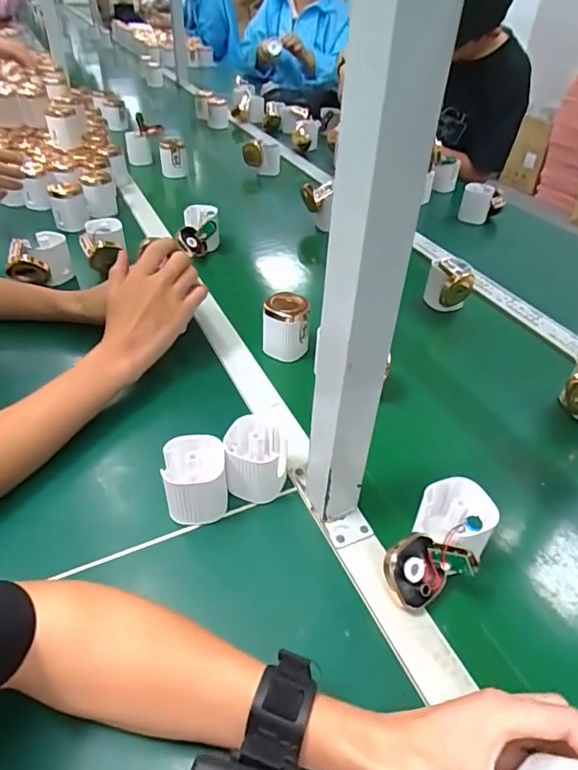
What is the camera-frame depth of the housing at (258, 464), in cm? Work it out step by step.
Edge pixels: (254, 414), (254, 503)
Physical span across the view ≈ 8.5 cm
Span in pixels = 503 − 414 = 89 px
Focal length ≈ 500 px
Distance from the camera = focal length × physical span ÷ span in pixels = 500 × 8.5 ÷ 89 = 47.8 cm
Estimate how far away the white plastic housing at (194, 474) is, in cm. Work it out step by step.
Edge pixels: (194, 434), (194, 525)
Physical span across the view ≈ 8.3 cm
Span in pixels = 525 − 434 = 91 px
Distance from the camera = focal length × physical span ÷ span in pixels = 500 × 8.3 ÷ 91 = 45.6 cm
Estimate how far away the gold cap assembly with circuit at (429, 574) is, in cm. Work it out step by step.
Edge pixels: (400, 603), (473, 553)
Physical span across the view ≈ 7.1 cm
Span in pixels = √((473 − 400)² + (603 − 553)²) = 88 px
Distance from the camera = focal length × physical span ÷ span in pixels = 500 × 7.1 ÷ 88 = 40.3 cm
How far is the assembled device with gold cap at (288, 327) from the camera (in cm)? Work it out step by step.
Edge pixels: (287, 292), (285, 363)
Physical span across the view ≈ 9.3 cm
Span in pixels = √((287 − 285)² + (363 − 292)²) = 71 px
Distance from the camera = focal length × physical span ÷ span in pixels = 500 × 9.3 ÷ 71 = 65.5 cm
